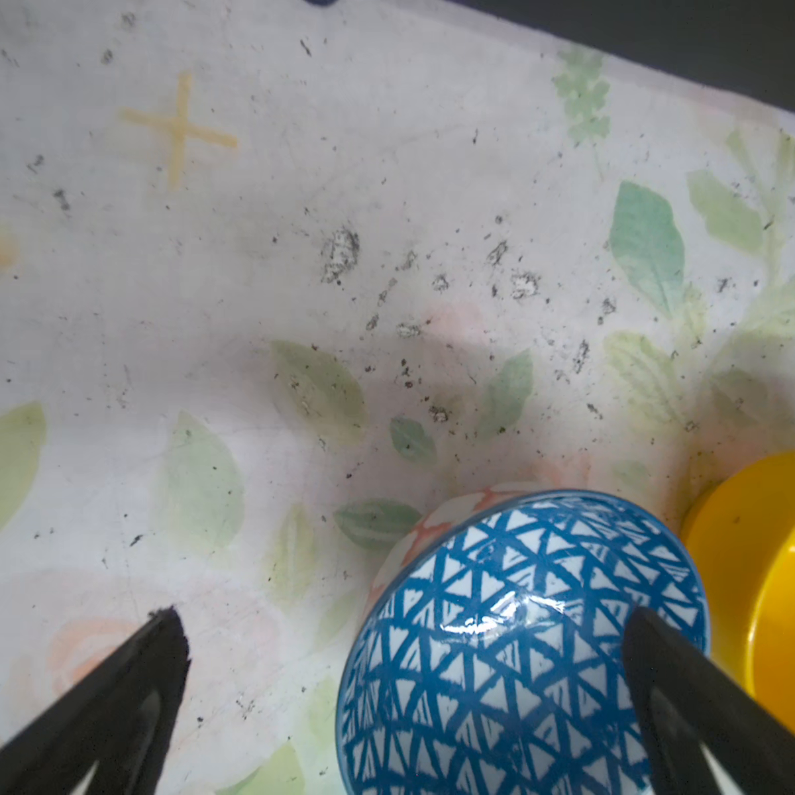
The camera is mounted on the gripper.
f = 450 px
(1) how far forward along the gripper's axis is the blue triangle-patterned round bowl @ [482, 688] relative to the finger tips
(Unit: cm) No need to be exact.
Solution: About 4 centimetres.
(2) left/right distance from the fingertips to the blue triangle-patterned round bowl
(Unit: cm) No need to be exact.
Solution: Right 3 centimetres.
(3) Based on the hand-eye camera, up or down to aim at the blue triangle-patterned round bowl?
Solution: Down.
